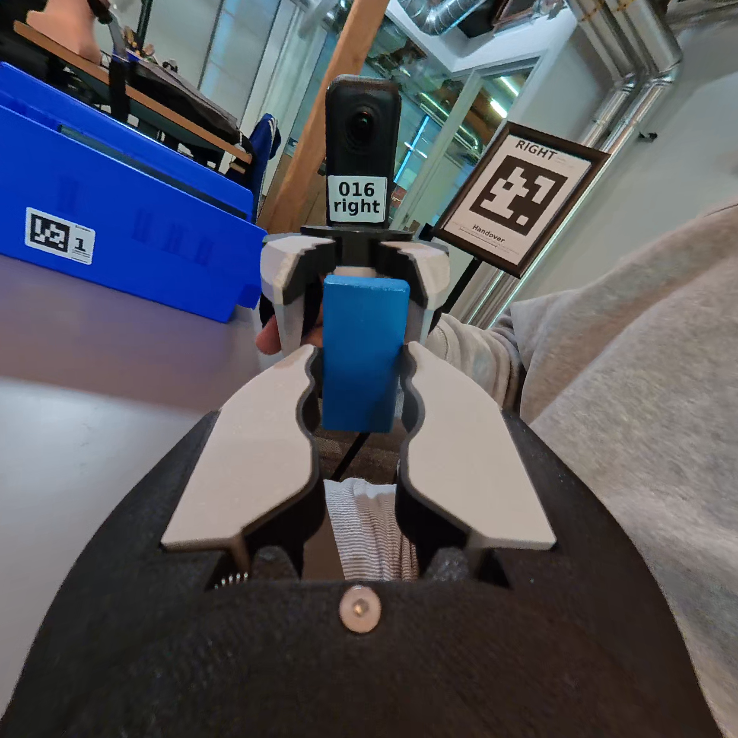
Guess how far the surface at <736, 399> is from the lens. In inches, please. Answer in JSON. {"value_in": 8.1}
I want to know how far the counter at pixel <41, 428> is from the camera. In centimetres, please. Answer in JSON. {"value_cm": 16.8}
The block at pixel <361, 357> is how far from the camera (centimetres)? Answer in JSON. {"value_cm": 12.9}
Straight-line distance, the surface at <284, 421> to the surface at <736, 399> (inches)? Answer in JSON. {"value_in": 10.3}
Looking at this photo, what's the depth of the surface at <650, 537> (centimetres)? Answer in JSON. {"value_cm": 20.2}
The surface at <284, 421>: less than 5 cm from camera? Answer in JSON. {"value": false}
